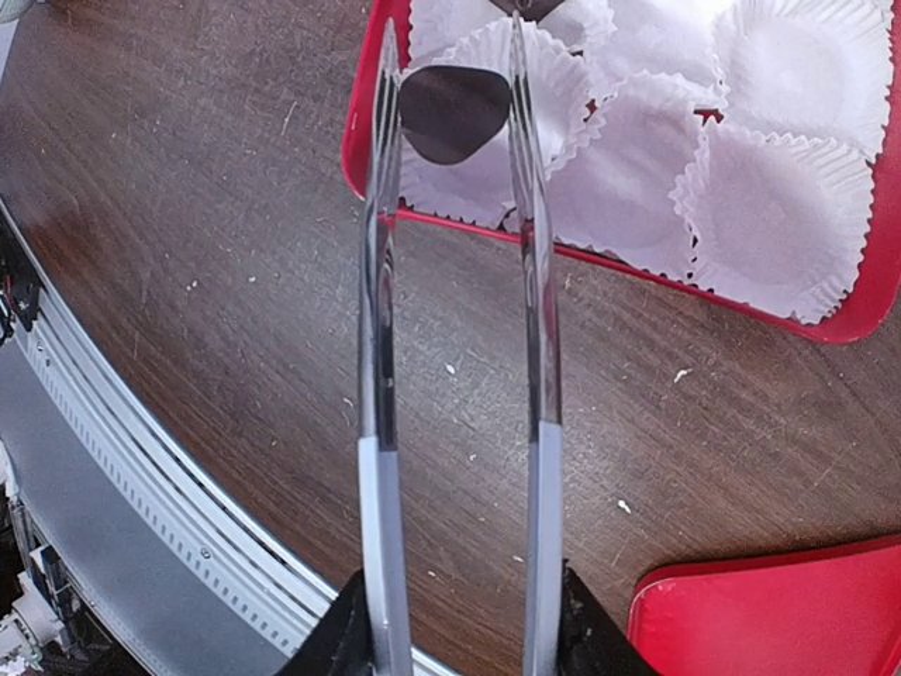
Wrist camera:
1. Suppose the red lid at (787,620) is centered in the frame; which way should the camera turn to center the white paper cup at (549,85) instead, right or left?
left
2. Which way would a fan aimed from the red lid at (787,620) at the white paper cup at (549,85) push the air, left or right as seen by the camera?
left
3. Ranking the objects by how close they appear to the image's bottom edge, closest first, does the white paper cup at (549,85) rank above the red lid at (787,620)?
no
